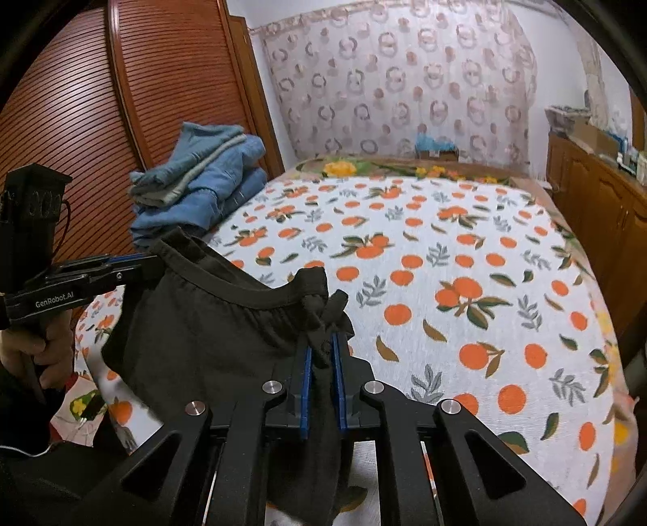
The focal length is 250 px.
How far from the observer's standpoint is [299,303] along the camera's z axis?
0.135 m

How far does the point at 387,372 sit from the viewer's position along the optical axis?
149 millimetres

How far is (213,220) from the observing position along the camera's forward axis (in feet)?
1.149

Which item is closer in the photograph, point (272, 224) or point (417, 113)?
point (272, 224)

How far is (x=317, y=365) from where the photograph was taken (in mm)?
111

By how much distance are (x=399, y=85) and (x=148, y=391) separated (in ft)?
7.182

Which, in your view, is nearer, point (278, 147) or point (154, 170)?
point (154, 170)

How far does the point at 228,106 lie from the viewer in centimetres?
101.6

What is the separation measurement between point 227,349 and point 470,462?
0.143m

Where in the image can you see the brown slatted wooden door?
[81,121]

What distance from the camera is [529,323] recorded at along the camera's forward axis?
14.4 centimetres

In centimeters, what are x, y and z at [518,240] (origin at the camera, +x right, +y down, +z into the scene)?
(21.9, -4.2, 21.5)

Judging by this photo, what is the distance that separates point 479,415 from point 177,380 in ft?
0.638

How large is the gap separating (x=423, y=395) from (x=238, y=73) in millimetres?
1550

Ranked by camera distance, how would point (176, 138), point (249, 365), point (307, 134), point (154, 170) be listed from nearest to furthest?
point (249, 365), point (154, 170), point (176, 138), point (307, 134)

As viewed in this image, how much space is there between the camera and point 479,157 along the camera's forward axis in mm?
1540

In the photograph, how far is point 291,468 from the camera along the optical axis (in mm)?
89

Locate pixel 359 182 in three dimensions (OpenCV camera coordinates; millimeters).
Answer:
(61, -158, 395)
